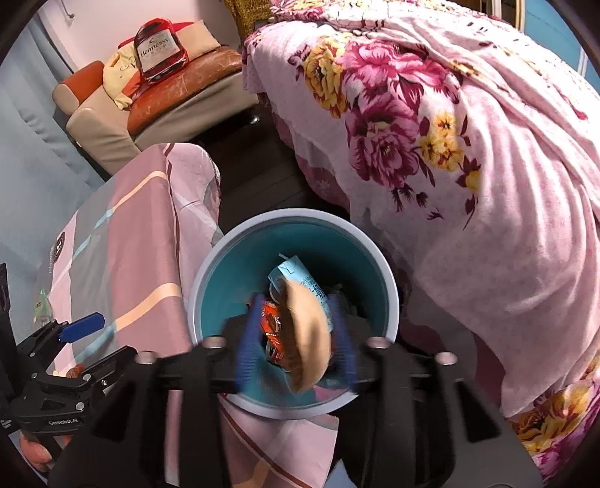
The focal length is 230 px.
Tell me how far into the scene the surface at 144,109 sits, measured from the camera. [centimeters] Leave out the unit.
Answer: 77.6
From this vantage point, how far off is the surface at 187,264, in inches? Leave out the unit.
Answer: 11.0
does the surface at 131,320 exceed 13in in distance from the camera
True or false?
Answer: False
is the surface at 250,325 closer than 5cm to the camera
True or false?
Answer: False
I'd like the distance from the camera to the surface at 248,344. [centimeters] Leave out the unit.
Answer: 8.1
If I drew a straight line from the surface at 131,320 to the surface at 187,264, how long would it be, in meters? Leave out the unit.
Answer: 0.108
